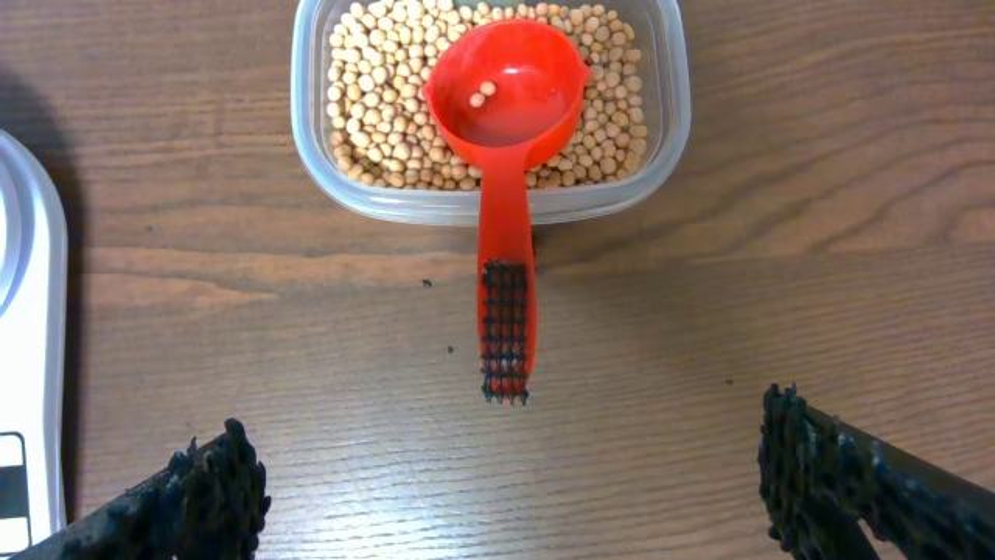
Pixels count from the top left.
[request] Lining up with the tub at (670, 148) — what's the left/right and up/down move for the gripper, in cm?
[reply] Right by 7.0 cm, up by 3.5 cm.
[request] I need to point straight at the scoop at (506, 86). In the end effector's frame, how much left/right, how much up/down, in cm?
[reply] Right by 0.5 cm, up by 5.5 cm.
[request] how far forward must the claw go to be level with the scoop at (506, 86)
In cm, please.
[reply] Approx. 17.5 cm.
